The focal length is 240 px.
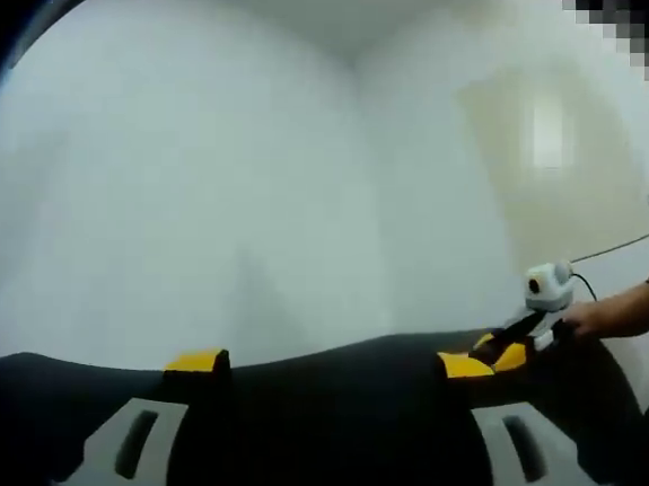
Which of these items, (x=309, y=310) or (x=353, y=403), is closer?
(x=353, y=403)

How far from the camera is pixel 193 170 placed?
516 millimetres

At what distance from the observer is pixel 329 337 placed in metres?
0.68

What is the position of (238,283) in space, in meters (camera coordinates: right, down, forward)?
(-0.207, 0.097, 0.544)

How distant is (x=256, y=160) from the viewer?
0.64 metres

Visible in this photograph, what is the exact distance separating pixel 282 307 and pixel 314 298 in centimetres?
10.8

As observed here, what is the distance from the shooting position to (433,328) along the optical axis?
0.74 metres

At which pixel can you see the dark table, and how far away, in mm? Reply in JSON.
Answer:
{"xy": [335, 418], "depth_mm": 221}

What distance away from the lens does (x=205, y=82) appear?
56.1cm

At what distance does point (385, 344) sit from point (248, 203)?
56.1 cm

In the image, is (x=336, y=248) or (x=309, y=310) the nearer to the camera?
(x=309, y=310)

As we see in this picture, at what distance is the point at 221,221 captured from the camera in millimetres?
546

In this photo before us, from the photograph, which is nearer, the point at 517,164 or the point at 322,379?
the point at 322,379

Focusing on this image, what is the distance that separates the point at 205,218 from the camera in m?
0.52

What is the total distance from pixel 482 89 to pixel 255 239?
94.0cm

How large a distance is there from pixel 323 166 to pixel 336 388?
2.269ft

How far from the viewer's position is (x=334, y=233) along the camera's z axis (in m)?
0.78

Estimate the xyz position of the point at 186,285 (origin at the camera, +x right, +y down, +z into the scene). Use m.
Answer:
(-0.307, 0.094, 0.461)
